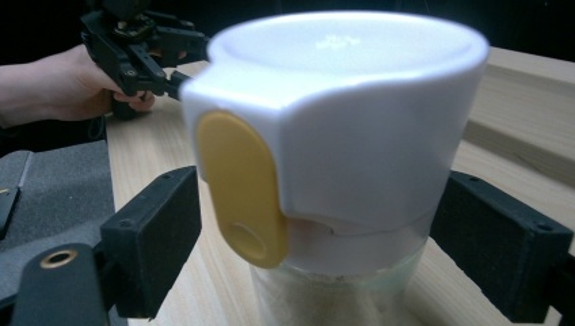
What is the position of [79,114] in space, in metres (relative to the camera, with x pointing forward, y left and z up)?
(0.335, 0.238, 0.055)

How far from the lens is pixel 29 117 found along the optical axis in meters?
0.324

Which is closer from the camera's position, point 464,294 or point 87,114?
point 464,294

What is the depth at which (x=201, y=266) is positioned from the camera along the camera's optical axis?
0.572 feet

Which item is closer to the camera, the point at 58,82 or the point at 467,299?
the point at 467,299

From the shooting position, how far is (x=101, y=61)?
27.8 cm

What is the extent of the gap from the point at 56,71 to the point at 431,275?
37.3cm

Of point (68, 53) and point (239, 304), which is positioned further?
point (68, 53)

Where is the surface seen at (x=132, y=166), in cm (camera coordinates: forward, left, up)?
(27.5, 14.5, -0.3)

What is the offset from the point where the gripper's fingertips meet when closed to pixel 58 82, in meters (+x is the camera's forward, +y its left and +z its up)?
(0.186, 0.241, 0.089)

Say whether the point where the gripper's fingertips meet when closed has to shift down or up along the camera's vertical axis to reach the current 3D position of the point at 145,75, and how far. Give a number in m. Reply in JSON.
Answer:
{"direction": "up", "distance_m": 0.087}

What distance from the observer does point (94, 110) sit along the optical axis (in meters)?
0.339

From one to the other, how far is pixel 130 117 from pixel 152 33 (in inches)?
4.28

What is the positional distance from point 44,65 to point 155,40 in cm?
11.5

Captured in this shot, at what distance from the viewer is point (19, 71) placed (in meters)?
0.299

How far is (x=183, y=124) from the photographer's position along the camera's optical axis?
34.4cm

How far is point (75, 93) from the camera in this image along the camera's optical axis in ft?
1.001

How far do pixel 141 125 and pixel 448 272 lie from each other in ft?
1.094

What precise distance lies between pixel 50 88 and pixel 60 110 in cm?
3.0

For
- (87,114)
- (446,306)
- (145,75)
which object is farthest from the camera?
(87,114)

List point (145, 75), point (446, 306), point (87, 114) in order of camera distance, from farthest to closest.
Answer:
point (87, 114) → point (145, 75) → point (446, 306)

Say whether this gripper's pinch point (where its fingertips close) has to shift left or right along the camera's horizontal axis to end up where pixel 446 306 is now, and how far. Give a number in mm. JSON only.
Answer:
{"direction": "right", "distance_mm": 72}

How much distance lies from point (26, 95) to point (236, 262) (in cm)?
30.1

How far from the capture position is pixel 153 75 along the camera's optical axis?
0.873 feet

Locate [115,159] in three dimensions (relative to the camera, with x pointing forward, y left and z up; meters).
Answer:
(0.286, 0.167, 0.003)

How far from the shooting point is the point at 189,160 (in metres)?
0.280

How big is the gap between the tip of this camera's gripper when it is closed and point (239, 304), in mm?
88
